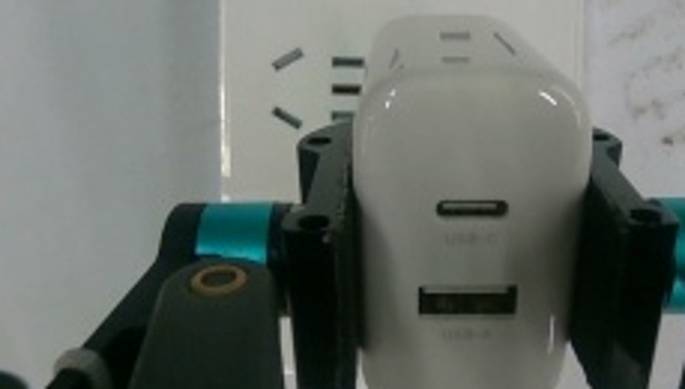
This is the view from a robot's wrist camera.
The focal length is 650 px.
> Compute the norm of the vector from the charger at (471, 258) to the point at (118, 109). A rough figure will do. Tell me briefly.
They're about 0.13m apart.
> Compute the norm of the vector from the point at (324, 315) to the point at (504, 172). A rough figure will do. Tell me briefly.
They're about 0.03m apart.
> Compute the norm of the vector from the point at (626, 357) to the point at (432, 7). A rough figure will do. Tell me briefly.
They're about 0.10m apart.
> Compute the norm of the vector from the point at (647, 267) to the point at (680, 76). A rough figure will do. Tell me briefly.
They're about 0.12m apart.
